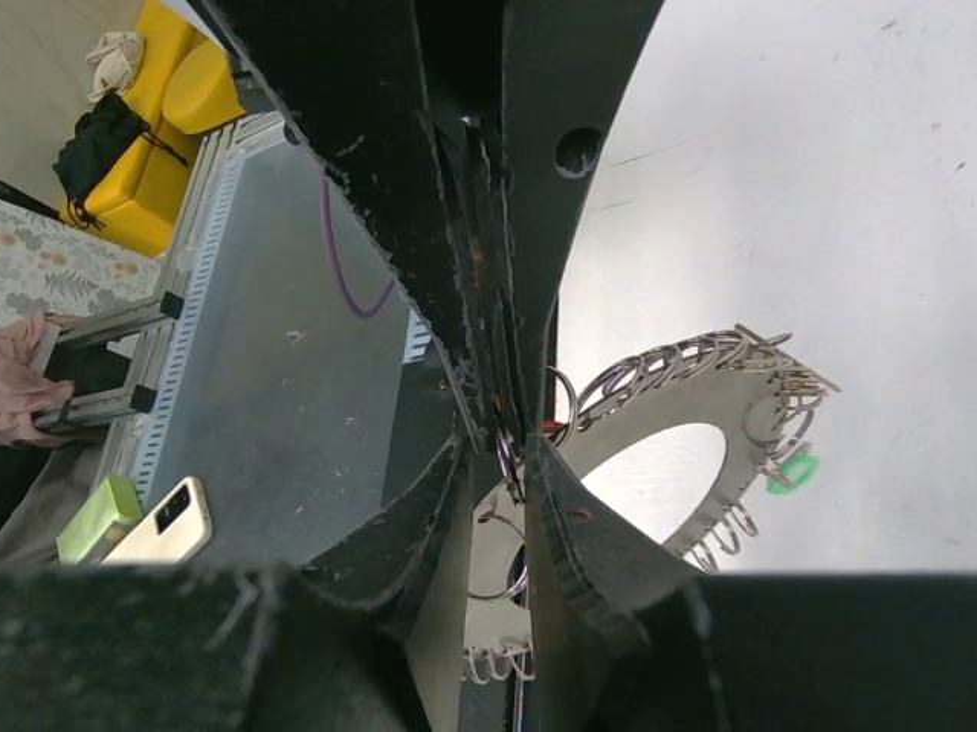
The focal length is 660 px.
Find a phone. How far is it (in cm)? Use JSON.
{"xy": [167, 537], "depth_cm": 64.3}
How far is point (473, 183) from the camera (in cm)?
10.5
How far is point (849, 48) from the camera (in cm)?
47.0
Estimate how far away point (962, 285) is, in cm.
37.3
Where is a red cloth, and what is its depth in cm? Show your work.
Location: (9, 392)
Opposite edges: (7, 445), (14, 323)
Size in the image = sqrt((14 - 7)**2 + (445 - 323)**2) = 122 px
Actual size ~ 16.5 cm
Depth = focal length * actual size / size in the image = 660 * 16.5 / 122 = 89.3 cm
